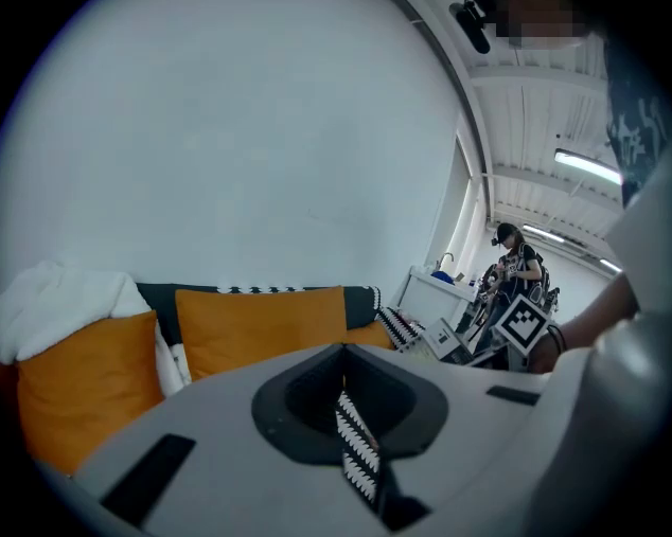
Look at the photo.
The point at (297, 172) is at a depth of 462 millimetres.
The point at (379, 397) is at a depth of 71 millimetres.
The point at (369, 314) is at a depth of 799 millimetres.
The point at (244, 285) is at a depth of 482 millimetres.
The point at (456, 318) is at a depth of 894 millimetres.
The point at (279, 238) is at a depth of 507 millimetres.
